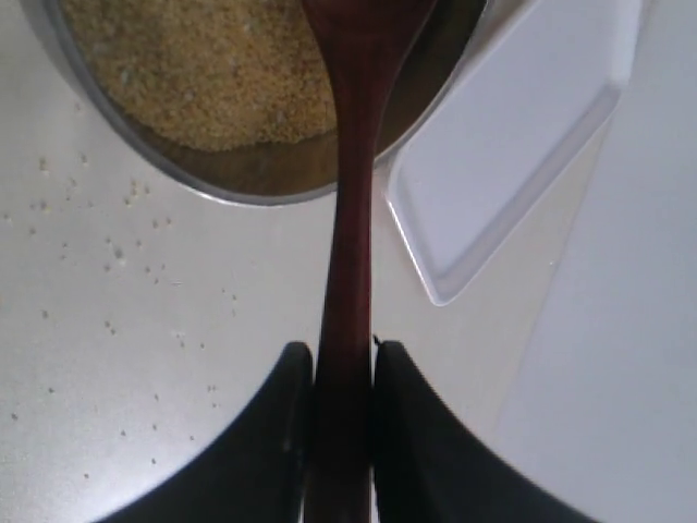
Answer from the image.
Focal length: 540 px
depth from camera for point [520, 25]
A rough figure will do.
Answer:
Roughly 31 centimetres
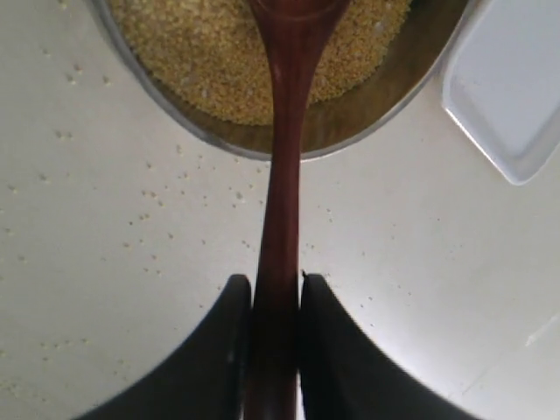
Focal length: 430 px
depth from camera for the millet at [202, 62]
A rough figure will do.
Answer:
Roughly 14 centimetres
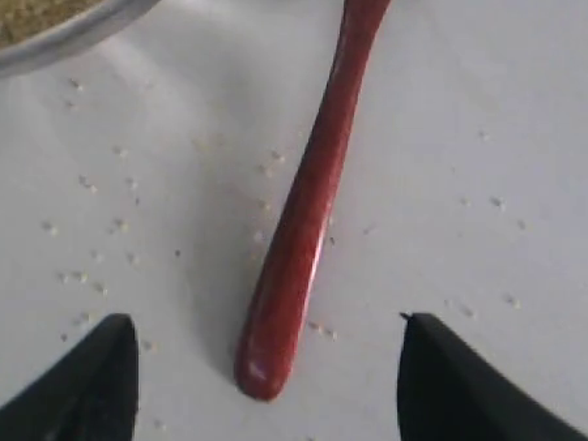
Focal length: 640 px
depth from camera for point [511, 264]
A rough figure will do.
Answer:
Roughly 18 centimetres
